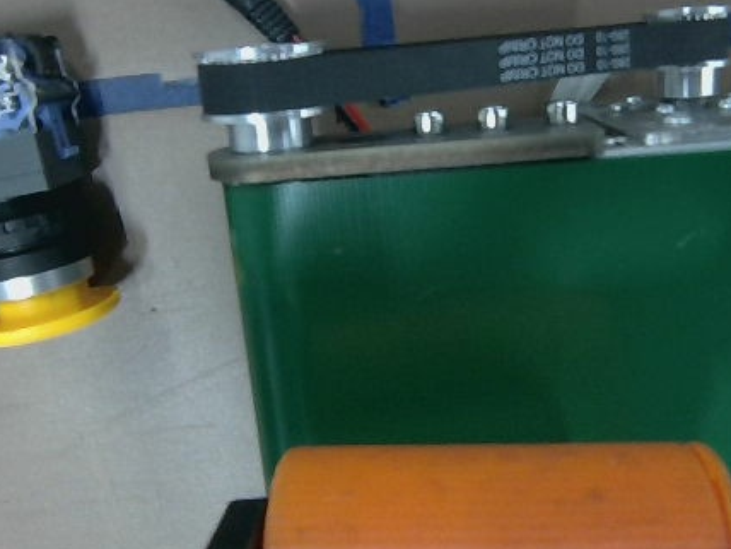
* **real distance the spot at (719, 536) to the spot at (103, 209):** 0.187 metres
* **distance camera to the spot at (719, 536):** 0.128 metres
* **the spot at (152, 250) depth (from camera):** 0.245 metres
